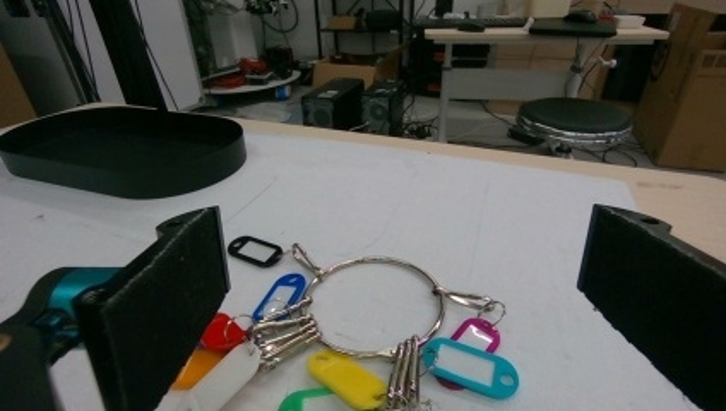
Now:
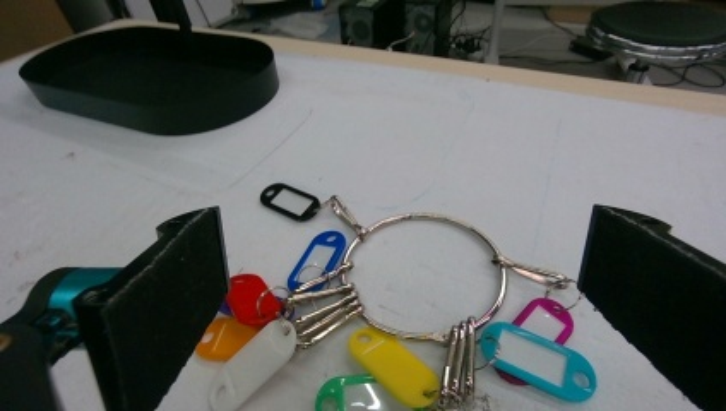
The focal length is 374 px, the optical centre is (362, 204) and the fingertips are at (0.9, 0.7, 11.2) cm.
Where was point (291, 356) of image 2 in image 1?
[255, 373]
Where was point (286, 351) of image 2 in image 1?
[251, 369]
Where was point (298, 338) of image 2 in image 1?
[262, 358]
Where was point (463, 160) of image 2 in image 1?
[408, 214]
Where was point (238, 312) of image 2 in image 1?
[207, 340]
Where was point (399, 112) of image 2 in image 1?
[353, 177]
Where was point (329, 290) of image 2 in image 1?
[290, 320]
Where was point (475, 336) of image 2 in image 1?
[418, 351]
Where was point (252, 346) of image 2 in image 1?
[219, 368]
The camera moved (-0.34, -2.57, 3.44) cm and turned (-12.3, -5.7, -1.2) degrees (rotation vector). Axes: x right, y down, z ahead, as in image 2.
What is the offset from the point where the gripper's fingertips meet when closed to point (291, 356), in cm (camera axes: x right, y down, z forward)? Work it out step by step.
Match in image 1: (255, 373)
Lens distortion: small
Corrected for the turn = (255, 373) rotated by (12.3, 5.7, 1.2) degrees = (298, 279)
Shift in y = 279 − 356 = -77 px
Pixels from centre = 279 − 204 = 75 px
Depth = (focal length × move down − pixels from centre × move ahead) ÷ shift = (374 × (-2.57) − 75 × 3.44) ÷ (-77) = (-961.18 − 258) ÷ (-77) = -1219.18 ÷ (-77) = 15.8 cm
Right of the camera = (x − centre x) × depth ÷ focal length = (291 − 362) × 15.8 ÷ 374 = -3.0 cm
Down from the camera = (y − centre y) × depth ÷ focal length = (356 − 204) × 15.8 ÷ 374 = 6.4 cm
From the fingertips = (right, down, depth) − fingertips = (-3.0, 6.4, 15.8) − (0.9, 0.7, 11.2) = (-3.9, 5.7, 4.6) cm
Between the fingers? no
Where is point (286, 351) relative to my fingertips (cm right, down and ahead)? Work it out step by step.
Match in image 1: (251, 369)
Lens distortion: small
Corrected for the turn = (251, 369) rotated by (12.3, 5.7, 1.2) degrees = (294, 276)
Shift in y = 276 − 351 = -75 px
Pixels from centre = 276 − 204 = 72 px
Depth = (focal length × move down − pixels from centre × move ahead) ÷ shift = (374 × (-2.57) − 72 × 3.44) ÷ (-75) = (-961.18 − 247.68) ÷ (-75) = -1208.86 ÷ (-75) = 16.1 cm
Right of the camera = (x − centre x) × depth ÷ focal length = (286 − 362) × 16.1 ÷ 374 = -3.3 cm
Down from the camera = (y − centre y) × depth ÷ focal length = (351 − 204) × 16.1 ÷ 374 = 6.3 cm
From the fingertips = (right, down, depth) − fingertips = (-3.3, 6.3, 16.1) − (0.9, 0.7, 11.2) = (-4.2, 5.6, 4.9) cm
Between the fingers? no
